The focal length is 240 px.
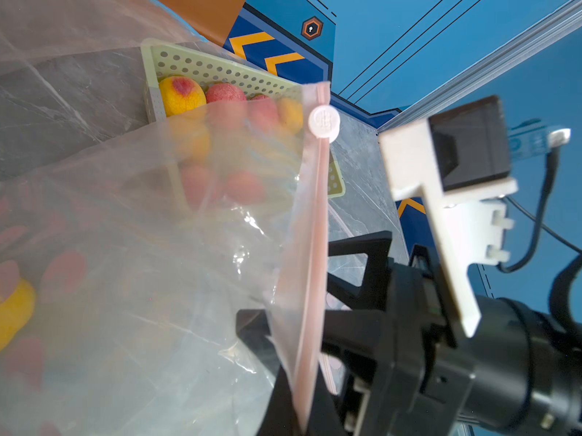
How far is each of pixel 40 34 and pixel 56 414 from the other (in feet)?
1.25

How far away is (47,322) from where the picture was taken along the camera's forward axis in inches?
9.44

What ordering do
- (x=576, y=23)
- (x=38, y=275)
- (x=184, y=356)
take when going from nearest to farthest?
(x=38, y=275) < (x=184, y=356) < (x=576, y=23)

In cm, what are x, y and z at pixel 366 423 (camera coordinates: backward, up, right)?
(-9.3, -7.3, 2.9)

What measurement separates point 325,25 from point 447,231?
0.54m

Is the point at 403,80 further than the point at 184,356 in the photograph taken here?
Yes

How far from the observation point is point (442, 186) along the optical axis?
98mm

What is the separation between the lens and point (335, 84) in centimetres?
63.5

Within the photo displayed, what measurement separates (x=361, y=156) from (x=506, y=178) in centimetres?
62.4

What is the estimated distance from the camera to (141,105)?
34.8 cm

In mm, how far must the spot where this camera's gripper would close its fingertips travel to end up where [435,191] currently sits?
81

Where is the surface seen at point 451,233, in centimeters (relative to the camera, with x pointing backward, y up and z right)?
(-11.2, -0.7, 7.6)

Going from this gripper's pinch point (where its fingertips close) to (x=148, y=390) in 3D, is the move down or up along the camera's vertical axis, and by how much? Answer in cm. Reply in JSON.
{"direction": "down", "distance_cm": 12.3}

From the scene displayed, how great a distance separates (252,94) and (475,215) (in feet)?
1.32

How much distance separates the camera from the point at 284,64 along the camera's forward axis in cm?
55.9

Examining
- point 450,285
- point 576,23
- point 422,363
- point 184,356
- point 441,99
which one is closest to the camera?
point 422,363

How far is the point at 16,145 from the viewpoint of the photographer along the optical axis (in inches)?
10.20

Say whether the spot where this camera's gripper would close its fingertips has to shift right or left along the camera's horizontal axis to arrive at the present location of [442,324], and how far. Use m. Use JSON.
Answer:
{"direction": "right", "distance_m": 0.061}

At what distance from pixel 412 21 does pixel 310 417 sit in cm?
67.1

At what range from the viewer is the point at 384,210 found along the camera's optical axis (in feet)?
2.25

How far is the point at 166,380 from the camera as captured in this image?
0.28m

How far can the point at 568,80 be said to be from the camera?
51.5cm

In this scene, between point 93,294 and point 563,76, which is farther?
point 563,76

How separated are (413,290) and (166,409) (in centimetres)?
29.6

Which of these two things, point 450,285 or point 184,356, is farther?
point 184,356

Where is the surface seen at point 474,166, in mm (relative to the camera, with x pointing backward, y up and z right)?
(-93, 19, 72)

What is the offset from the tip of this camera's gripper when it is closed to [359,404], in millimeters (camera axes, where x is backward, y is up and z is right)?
(-7, -25, 25)
